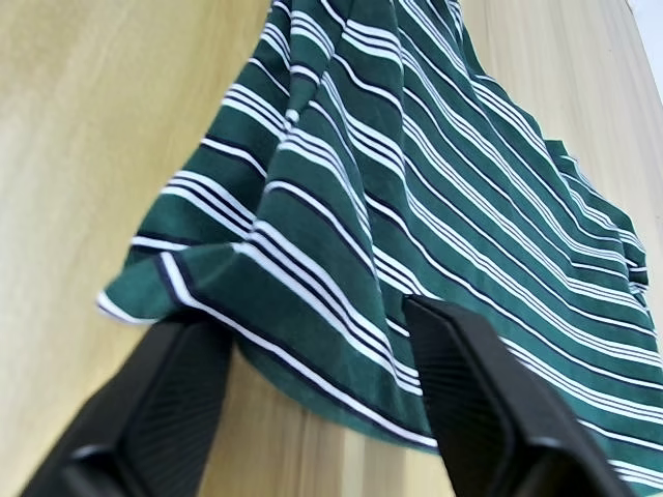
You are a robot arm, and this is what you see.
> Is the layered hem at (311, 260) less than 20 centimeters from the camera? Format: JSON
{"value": true}
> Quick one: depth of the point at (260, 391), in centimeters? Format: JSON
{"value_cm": 9.8}
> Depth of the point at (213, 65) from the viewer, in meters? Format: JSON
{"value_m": 0.120}
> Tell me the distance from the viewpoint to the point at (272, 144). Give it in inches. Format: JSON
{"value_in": 4.5}
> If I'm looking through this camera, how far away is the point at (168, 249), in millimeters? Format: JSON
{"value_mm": 91}
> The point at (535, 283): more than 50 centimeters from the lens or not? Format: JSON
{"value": false}
